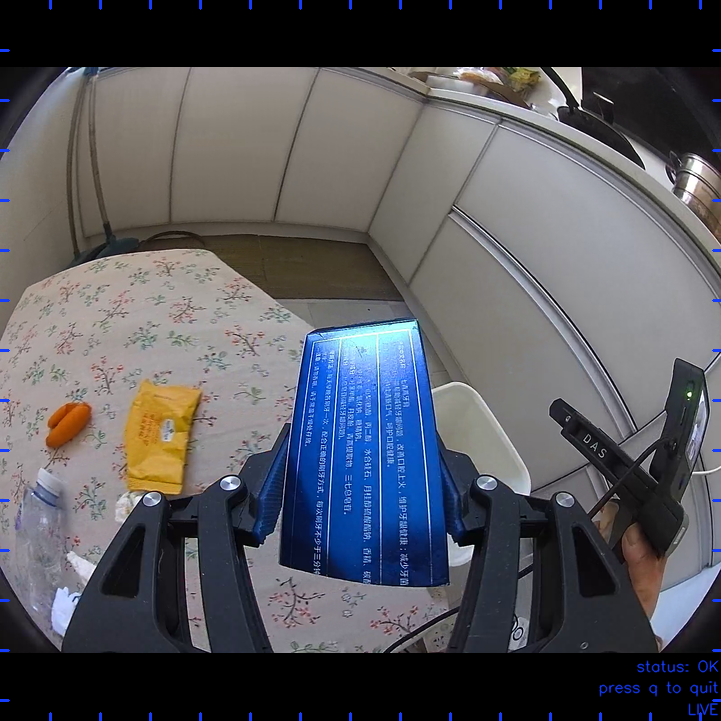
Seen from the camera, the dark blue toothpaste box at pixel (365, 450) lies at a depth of 0.096 metres.
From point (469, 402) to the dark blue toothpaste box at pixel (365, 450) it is 0.381 metres.
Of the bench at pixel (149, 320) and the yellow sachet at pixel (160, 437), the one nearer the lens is the yellow sachet.
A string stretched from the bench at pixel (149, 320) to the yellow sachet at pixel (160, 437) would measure 0.180 metres.
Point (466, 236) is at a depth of 0.658 metres.
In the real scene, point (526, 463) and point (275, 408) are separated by 0.579 metres, point to point.
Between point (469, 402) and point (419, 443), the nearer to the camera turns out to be point (419, 443).
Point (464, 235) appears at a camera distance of 0.663 metres.
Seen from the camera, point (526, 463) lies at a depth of 0.545 metres.
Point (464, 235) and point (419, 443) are 0.729 metres apart.
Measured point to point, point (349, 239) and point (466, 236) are 0.614 metres apart.
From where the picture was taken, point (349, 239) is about 1.137 metres away.
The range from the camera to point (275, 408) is 0.302 metres.
